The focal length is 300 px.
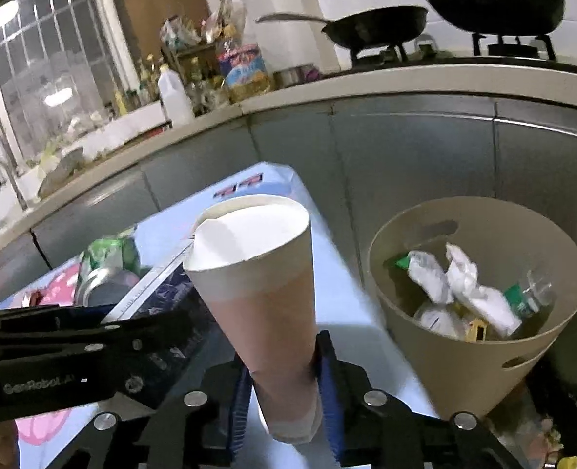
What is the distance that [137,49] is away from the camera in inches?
45.26

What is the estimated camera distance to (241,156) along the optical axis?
960 mm

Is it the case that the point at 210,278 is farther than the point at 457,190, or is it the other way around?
the point at 457,190

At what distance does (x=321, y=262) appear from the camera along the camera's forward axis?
0.738 feet

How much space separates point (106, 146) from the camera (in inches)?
42.14

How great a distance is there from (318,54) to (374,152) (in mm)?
784

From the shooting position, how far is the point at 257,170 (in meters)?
0.46

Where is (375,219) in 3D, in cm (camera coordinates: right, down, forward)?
(20.2, -3.7, 68.1)

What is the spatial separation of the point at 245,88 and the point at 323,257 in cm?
103.4

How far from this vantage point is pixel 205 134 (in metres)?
0.88

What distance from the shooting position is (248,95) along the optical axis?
3.549 feet

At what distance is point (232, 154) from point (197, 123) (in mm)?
157

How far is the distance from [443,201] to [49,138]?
159.8cm

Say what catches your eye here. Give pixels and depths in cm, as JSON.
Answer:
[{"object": "bin", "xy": [476, 302], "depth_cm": 22.5}, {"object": "paper cup", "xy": [260, 286], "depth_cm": 7.4}]

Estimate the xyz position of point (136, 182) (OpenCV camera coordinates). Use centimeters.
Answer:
(-44.0, -16.0, 79.0)

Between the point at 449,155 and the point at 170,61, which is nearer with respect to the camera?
the point at 449,155

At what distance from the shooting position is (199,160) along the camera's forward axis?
886 millimetres

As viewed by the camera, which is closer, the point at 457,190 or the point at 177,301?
the point at 177,301
